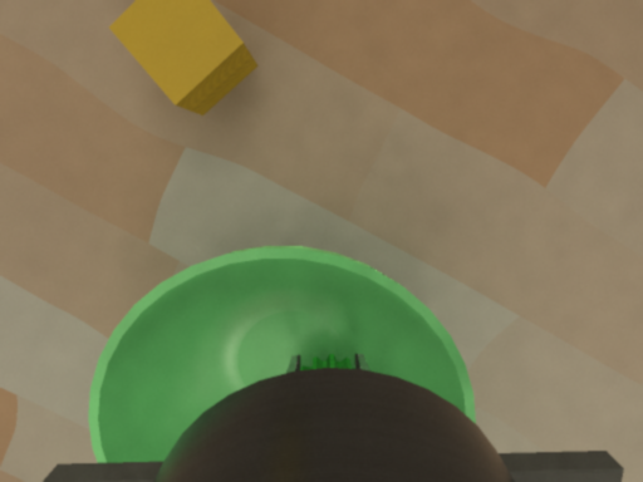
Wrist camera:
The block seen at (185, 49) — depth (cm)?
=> 11.1 cm.
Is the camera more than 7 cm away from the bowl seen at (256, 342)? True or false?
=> True.
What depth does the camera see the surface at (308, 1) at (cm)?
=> 13.4 cm.
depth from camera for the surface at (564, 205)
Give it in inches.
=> 5.9 in.
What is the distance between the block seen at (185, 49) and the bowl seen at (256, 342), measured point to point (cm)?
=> 11.2 cm.
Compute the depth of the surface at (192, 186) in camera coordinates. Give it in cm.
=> 14.8 cm.
